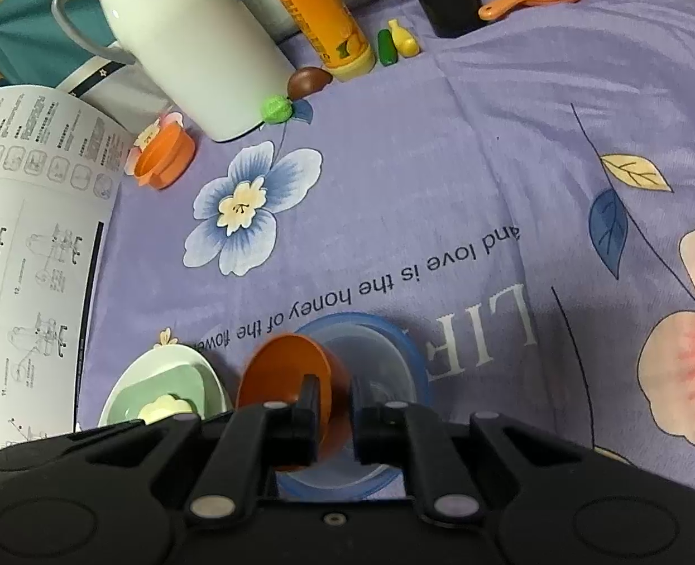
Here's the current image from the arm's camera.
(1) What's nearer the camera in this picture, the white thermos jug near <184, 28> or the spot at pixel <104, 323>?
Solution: The white thermos jug near <184, 28>
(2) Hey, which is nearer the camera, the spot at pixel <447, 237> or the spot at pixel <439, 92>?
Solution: The spot at pixel <447, 237>
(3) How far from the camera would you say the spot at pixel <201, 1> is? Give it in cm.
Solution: 33.9 cm
